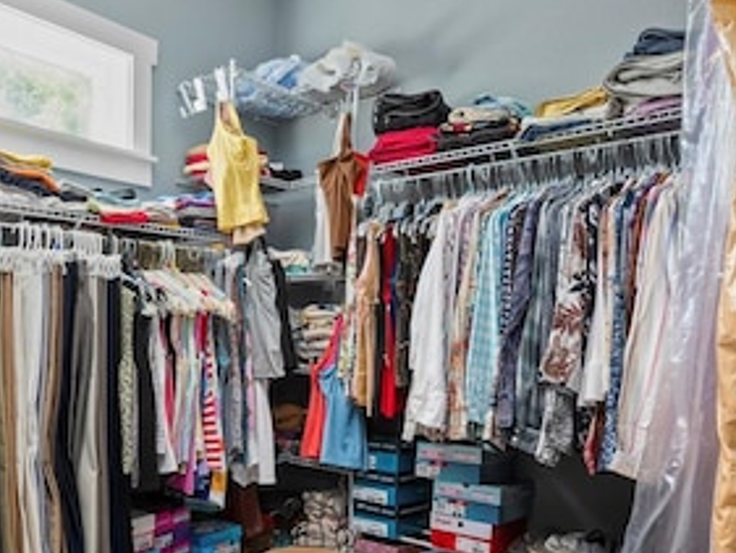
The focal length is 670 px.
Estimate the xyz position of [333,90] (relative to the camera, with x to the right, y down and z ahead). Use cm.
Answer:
(-19, -79, 305)

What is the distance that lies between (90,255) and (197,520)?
3.97 feet

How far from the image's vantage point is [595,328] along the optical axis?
203cm

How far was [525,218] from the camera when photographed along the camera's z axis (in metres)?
2.24

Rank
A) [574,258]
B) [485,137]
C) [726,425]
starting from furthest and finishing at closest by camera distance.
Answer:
[485,137]
[574,258]
[726,425]

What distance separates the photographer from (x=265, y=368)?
8.47ft

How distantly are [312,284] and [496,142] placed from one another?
1178 millimetres

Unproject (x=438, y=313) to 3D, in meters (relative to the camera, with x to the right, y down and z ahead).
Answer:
(0.21, 0.13, 2.32)

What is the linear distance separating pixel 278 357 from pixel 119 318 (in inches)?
32.0

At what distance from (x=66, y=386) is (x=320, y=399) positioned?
1107 millimetres

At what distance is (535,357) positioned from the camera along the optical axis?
213cm

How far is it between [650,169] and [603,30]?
0.71 meters

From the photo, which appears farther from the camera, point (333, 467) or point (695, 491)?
point (333, 467)

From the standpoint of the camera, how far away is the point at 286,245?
3468 millimetres

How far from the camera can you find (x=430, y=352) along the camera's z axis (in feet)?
7.55

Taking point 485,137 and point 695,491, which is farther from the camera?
point 485,137

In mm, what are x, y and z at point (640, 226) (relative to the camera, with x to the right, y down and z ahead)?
(703, -117, 2052)

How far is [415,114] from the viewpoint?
272 centimetres

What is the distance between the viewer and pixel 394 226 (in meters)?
2.54

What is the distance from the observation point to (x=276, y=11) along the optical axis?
3611 millimetres

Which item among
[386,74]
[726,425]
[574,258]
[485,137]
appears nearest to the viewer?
[726,425]

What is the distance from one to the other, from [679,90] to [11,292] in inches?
75.1

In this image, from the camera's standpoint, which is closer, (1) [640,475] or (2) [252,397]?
(1) [640,475]
